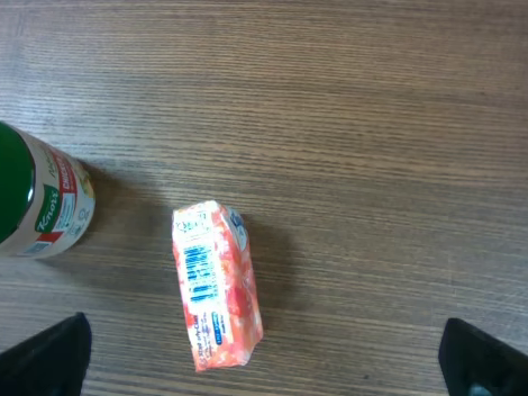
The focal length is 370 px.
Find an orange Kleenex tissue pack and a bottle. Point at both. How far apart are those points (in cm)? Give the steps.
Orange Kleenex tissue pack: pixel (212, 252), depth ~ 16.3 cm
Bottle: pixel (2, 200), depth ~ 15.0 cm
Gap in the image plane ~ 8.9 cm
Depth gap = 16.3 - 15.0 = 1.3 cm
Total distance = sqrt(gap in the image plane**2 + depth gap**2) = sqrt(8.9**2 + 1.3**2) = 9.0 cm
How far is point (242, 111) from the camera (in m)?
0.230
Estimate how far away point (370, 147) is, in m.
0.223
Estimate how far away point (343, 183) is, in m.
0.220
